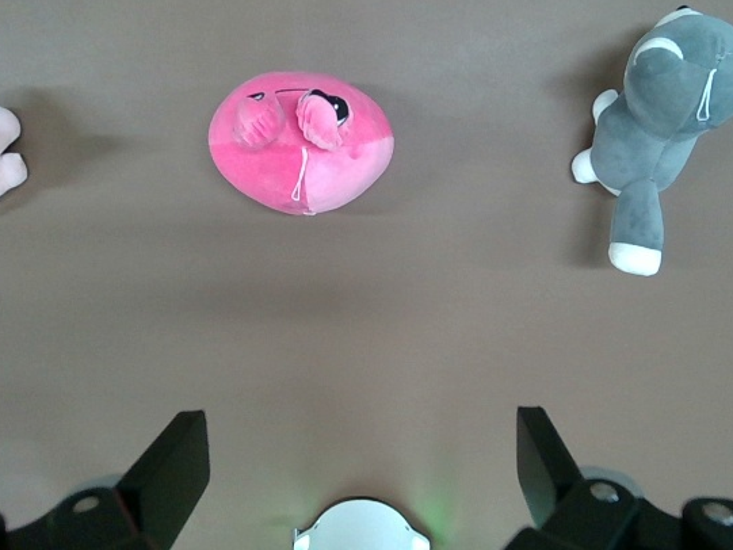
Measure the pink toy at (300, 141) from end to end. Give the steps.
Physical size ≈ 17.0 cm
Opposite edges: (222, 102), (376, 179)
Size in the image = √((376 − 222)² + (179 − 102)²) = 172 px
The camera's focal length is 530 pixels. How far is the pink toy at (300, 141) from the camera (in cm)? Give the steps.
Depth = focal length × physical size ÷ size in the image = 530 × 17.0 ÷ 172 = 52.4 cm
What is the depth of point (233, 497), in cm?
72.0
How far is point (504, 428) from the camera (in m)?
0.699
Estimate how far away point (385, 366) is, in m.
0.682
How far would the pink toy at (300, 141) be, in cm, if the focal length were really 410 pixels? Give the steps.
Depth = focal length × physical size ÷ size in the image = 410 × 17.0 ÷ 172 = 40.5 cm
